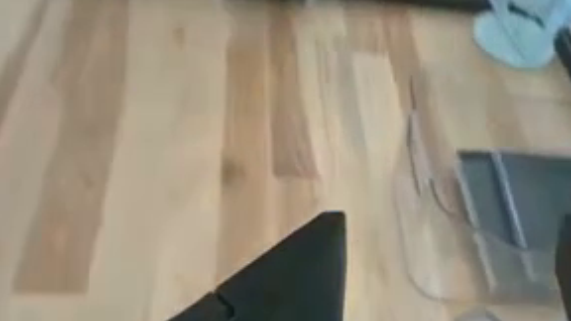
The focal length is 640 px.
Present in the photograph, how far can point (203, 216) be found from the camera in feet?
1.76

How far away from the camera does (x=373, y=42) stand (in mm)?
726

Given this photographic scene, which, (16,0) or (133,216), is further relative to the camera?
(16,0)

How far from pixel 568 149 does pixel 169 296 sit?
422 mm

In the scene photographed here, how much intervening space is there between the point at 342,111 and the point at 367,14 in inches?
7.13

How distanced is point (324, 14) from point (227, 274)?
366mm

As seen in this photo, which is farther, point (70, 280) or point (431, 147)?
point (431, 147)

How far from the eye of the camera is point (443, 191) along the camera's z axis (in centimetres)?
58.3

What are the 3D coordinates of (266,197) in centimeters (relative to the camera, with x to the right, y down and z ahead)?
(-1.4, 3.0, 55.6)

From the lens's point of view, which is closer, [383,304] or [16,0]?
[383,304]

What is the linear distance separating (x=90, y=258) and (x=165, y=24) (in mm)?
291

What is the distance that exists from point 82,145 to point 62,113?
4.1cm

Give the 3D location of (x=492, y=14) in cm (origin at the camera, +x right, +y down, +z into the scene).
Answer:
(26.4, -18.6, 79.1)

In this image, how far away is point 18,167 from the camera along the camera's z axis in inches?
21.58

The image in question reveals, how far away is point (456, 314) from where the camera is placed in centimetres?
49.7

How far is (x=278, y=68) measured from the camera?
673mm

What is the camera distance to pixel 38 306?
0.47 m

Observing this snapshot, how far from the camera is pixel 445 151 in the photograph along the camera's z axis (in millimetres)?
619

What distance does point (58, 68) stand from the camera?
63.1 centimetres

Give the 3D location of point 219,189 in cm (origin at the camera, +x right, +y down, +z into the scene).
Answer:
(-5.2, 2.3, 55.7)

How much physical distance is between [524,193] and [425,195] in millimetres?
90
